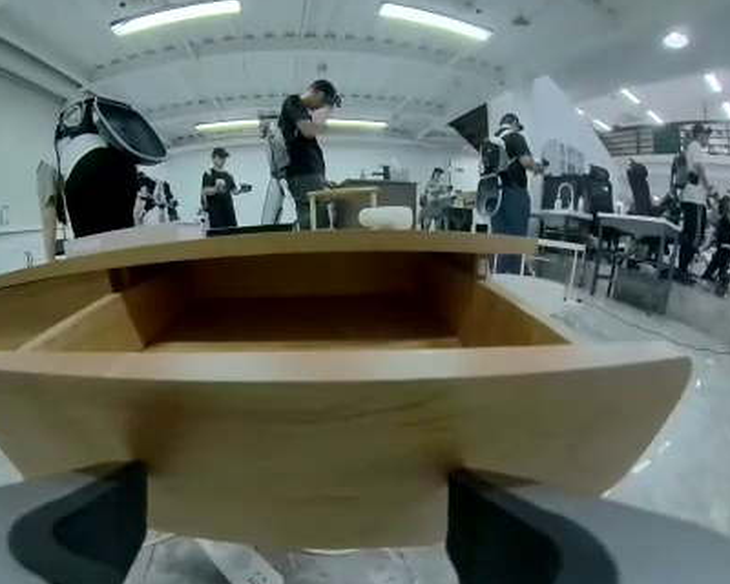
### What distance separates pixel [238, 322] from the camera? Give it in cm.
27.4 cm

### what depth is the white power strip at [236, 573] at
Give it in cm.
22.2 cm

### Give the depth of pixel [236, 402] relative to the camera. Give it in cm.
5.9 cm

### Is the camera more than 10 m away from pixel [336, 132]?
Nope

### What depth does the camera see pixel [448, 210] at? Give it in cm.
489.1 cm

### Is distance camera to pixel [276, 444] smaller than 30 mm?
Nope

